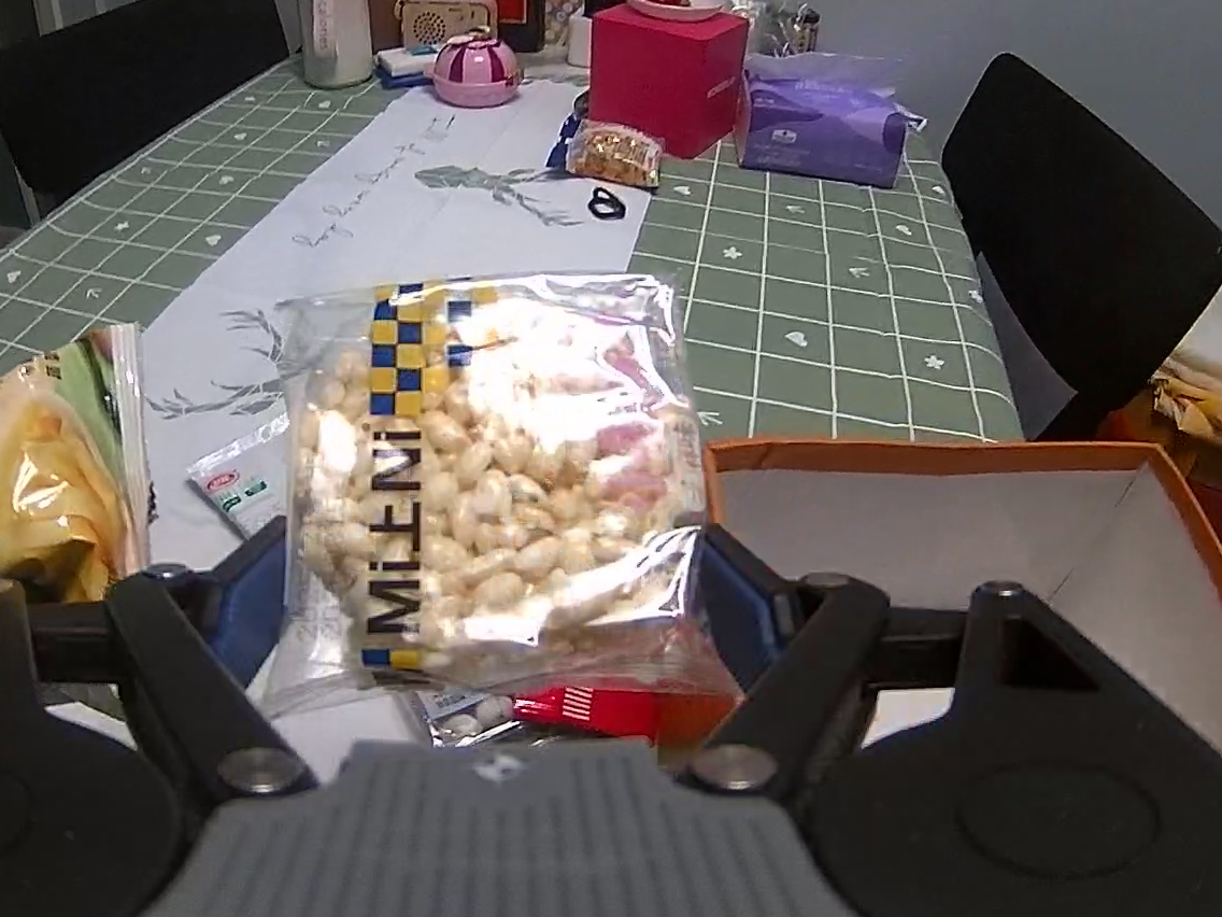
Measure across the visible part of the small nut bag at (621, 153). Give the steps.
Actual span ≈ 8.0 cm
Edge pixels: (569, 143), (660, 161)
Span in pixels = √((660 − 569)² + (161 − 143)²) = 93 px
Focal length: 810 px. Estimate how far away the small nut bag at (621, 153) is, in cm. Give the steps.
Distance from the camera = focal length × actual span / span in pixels = 810 × 8.0 / 93 = 69.7 cm
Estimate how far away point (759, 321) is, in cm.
52.0
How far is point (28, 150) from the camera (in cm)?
71.0
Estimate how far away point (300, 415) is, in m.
0.14
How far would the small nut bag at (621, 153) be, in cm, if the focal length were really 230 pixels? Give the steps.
Distance from the camera = focal length × actual span / span in pixels = 230 × 8.0 / 93 = 19.8 cm
